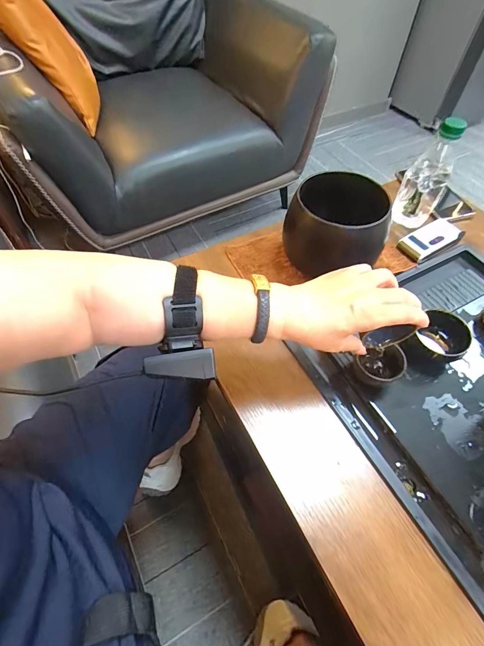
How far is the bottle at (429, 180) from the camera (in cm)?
55.7
